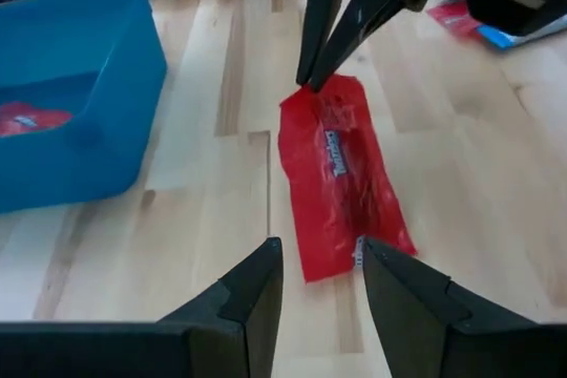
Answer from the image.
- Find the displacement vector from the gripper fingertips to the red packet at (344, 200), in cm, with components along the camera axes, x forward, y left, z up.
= 6.1, -1.6, 1.5
